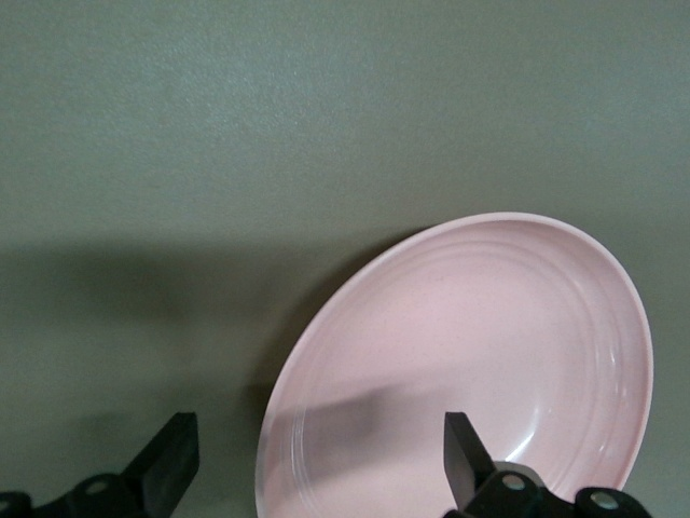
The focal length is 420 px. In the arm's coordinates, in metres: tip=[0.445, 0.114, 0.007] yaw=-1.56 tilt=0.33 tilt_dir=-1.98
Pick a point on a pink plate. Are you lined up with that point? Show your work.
Pink plate: at (504, 318)
Going straight down, the gripper lands at: (316, 408)
Error right in the picture ~ 0.093 m
Error up in the picture ~ 0.026 m
Picture right, in the arm's axes = (cos(yaw), sin(yaw)) = (cos(-1.56), sin(-1.56)) = (0.011, -1.000)
Picture up, in the arm's axes = (-sin(yaw), cos(yaw)) = (1.000, 0.011)
Move = error right * picture right + error up * picture up = 0.093 * (0.011, -1.000) + 0.026 * (1.000, 0.011) = (0.027, -0.093) m
Target = tip + move = (0.445, 0.114) + (0.027, -0.093) = (0.472, 0.021) m
Length of the move = sqrt(0.027**2 + (-0.093)**2) = 0.097 m
Lined up (within 0.02 m)? 0.097 >= 0.02, so no
